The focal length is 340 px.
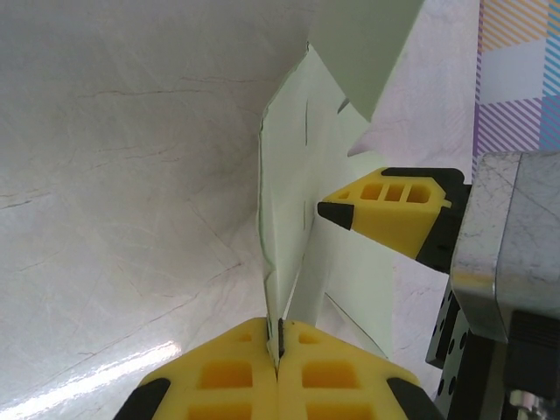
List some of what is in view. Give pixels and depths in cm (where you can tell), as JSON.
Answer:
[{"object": "table", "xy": [131, 175], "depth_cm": 17.5}, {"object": "paper box", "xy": [284, 219]}]

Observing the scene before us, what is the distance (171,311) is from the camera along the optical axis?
197 mm

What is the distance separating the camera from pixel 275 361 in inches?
2.70

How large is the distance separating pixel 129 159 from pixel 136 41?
5.9cm

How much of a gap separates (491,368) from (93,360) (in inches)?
6.81

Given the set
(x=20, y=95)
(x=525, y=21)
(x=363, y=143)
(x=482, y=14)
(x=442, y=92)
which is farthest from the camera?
(x=482, y=14)

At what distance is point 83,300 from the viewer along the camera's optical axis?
0.536 ft

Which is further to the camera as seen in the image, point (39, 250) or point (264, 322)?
point (39, 250)

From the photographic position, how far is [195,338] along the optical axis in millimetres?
209

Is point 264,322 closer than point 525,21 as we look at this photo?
Yes

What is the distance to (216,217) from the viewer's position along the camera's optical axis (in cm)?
21.3

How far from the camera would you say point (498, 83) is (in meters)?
0.57

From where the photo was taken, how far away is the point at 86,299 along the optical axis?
6.45 inches

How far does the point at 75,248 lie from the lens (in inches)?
6.27

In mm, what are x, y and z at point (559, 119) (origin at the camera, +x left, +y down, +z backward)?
(-436, -140, -521)

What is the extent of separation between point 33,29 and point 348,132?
22.4 cm

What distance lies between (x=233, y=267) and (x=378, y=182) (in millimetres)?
107

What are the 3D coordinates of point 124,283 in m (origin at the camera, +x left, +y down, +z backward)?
(0.078, 0.038, -0.177)
